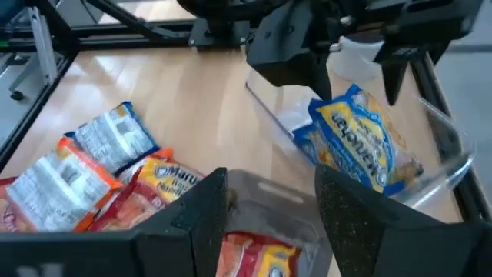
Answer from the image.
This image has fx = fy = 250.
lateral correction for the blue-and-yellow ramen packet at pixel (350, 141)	Right
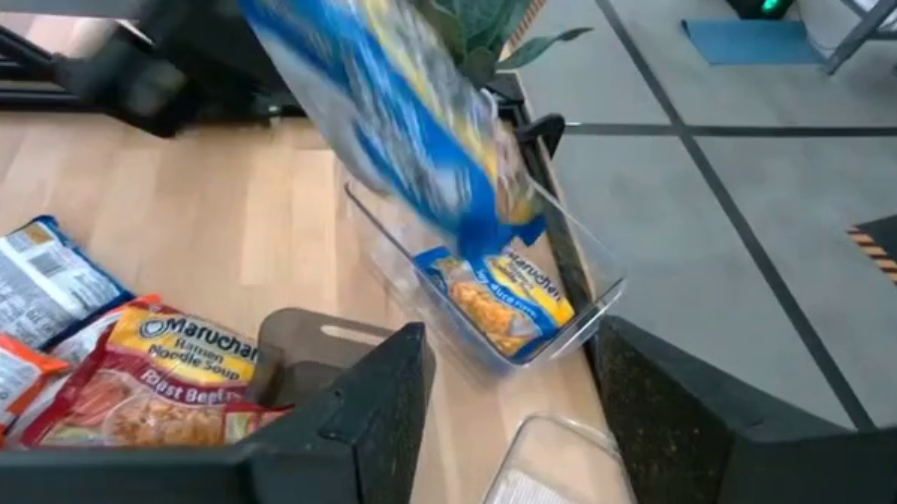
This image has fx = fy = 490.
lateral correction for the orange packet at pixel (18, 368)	Left
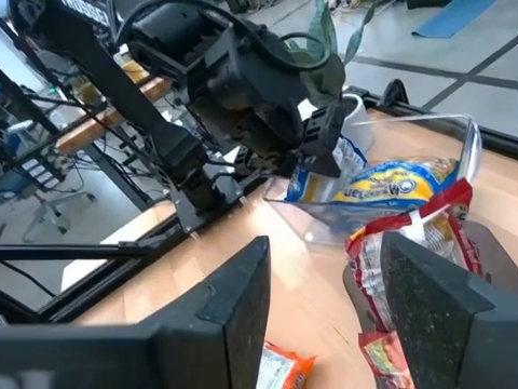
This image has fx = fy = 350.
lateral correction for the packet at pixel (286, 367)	Left
